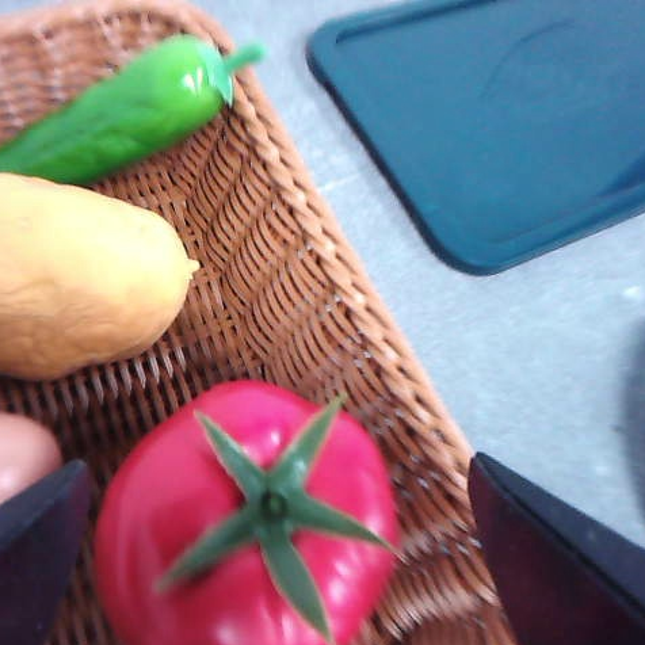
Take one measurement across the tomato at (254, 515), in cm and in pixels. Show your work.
Real span: about 7.5 cm
Opposite edges: (100, 515), (394, 515)
Span in the image = 394 - 100 = 294 px
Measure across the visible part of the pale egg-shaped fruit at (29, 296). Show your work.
Real span: about 6.2 cm
Opposite edges: (16, 375), (48, 181)
Span in the image = sqrt((48 - 16)^2 + (375 - 181)^2) = 197 px
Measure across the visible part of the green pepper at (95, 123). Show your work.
Real span: about 2.8 cm
Opposite edges: (78, 96), (121, 165)
Span in the image = sqrt((121 - 78)^2 + (165 - 96)^2) = 81 px
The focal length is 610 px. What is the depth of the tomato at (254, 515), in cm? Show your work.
Depth = focal length * real span / span in the image = 610 * 7.5 / 294 = 15.6 cm
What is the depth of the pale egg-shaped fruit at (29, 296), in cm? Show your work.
Depth = focal length * real span / span in the image = 610 * 6.2 / 197 = 19.2 cm
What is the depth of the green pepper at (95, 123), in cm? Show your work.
Depth = focal length * real span / span in the image = 610 * 2.8 / 81 = 21.1 cm
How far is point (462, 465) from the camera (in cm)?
17.6
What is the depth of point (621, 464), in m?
0.25
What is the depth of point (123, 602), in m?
0.15
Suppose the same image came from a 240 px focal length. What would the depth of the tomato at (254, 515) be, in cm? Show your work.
Depth = focal length * real span / span in the image = 240 * 7.5 / 294 = 6.1 cm
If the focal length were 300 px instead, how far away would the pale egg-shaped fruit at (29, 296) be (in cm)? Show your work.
Depth = focal length * real span / span in the image = 300 * 6.2 / 197 = 9.4 cm
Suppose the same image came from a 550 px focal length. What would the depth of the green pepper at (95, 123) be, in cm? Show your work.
Depth = focal length * real span / span in the image = 550 * 2.8 / 81 = 19.0 cm
